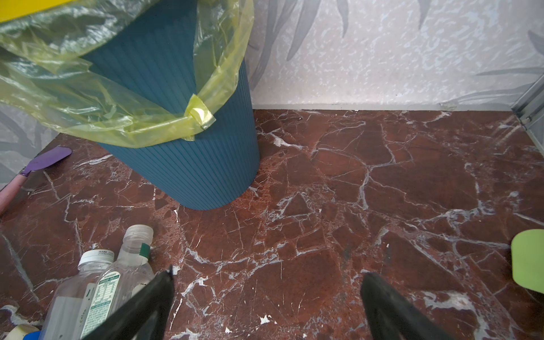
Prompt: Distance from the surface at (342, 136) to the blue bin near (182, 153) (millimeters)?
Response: 311 mm

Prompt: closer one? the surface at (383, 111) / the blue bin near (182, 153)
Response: the blue bin near (182, 153)

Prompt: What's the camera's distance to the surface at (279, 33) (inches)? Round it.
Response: 15 in

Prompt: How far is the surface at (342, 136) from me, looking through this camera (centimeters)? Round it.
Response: 39 cm

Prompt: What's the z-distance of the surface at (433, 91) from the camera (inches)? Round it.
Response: 16 in

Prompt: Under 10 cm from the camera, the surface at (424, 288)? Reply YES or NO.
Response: NO

